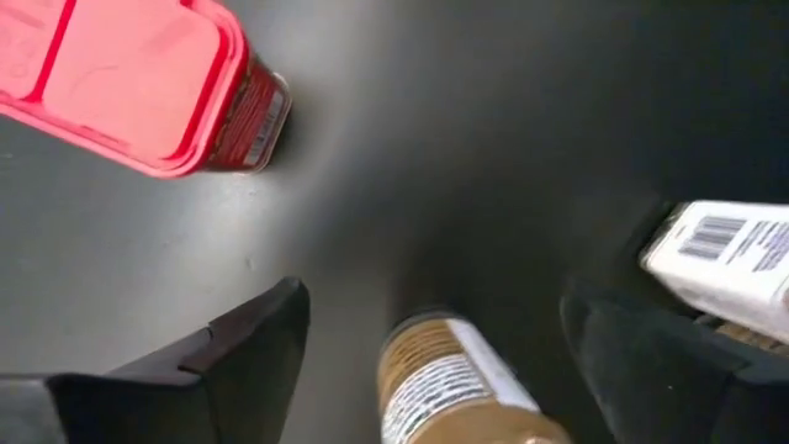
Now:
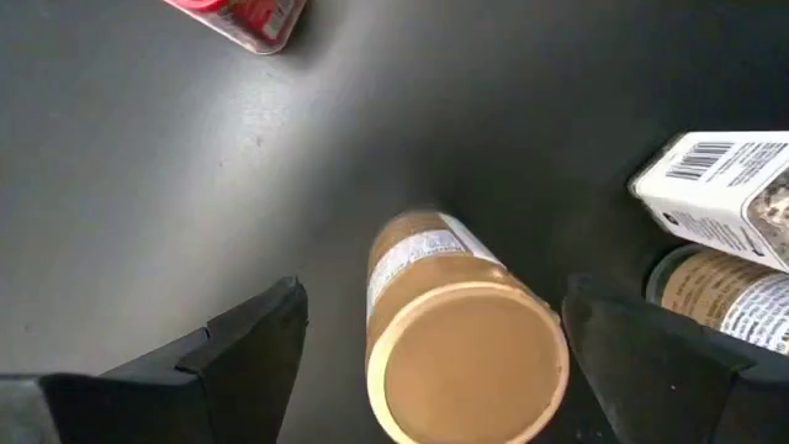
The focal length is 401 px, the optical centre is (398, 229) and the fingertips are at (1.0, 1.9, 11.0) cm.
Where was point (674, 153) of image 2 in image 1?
[683, 226]
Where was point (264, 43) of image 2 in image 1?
[246, 168]
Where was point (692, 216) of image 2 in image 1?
[716, 297]
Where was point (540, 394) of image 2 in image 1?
out of view
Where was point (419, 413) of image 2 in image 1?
out of view
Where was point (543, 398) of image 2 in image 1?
out of view
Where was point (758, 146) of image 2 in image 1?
[775, 225]
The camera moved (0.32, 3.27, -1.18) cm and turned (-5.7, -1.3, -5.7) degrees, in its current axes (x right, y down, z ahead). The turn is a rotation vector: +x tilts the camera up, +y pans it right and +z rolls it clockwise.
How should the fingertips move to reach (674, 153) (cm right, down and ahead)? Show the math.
Match in image 1: (683, 226)
Lens distortion: small
Without the rotation = (683, 226) rotated by (5.7, 1.3, 5.7) degrees = (698, 215)
Shift in y = 215 - 153 = 62 px
Pixels from centre = 215 - 229 = -14 px
Depth = (focal length * move down - pixels from centre * move ahead) / shift = (401 * 3.27 - (-14) * (-1.18)) / 62 = (1311.27 - 16.52) / 62 = 1294.75 / 62 = 20.9 cm
Right of the camera: about 14.6 cm
Down from the camera: about -4.0 cm
Offset = (right, down, depth) - fingertips = (14.6, -4.0, 20.9) - (1.0, 1.9, 11.0) = (13.6, -5.9, 9.9) cm
Between the fingers? no
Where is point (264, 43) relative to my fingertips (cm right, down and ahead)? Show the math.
Match in image 1: (246, 168)
Lens distortion: small
Without the rotation = (246, 168) rotated by (5.7, 1.3, 5.7) degrees = (262, 112)
Shift in y = 112 - 43 = 69 px
Pixels from centre = 112 - 229 = -117 px
Depth = (focal length * move down - pixels from centre * move ahead) / shift = (401 * 3.27 - (-117) * (-1.18)) / 69 = (1311.27 - 138.06) / 69 = 1173.21 / 69 = 17.0 cm
Right of the camera = (x - centre x) * depth / focal length = (264 - 398) * 17.0 / 401 = -5.7 cm
Down from the camera = (y - centre y) * depth / focal length = (43 - 229) * 17.0 / 401 = -7.9 cm
Offset = (right, down, depth) - fingertips = (-5.7, -7.9, 17.0) - (1.0, 1.9, 11.0) = (-6.7, -9.8, 6.0) cm
Between the fingers? no
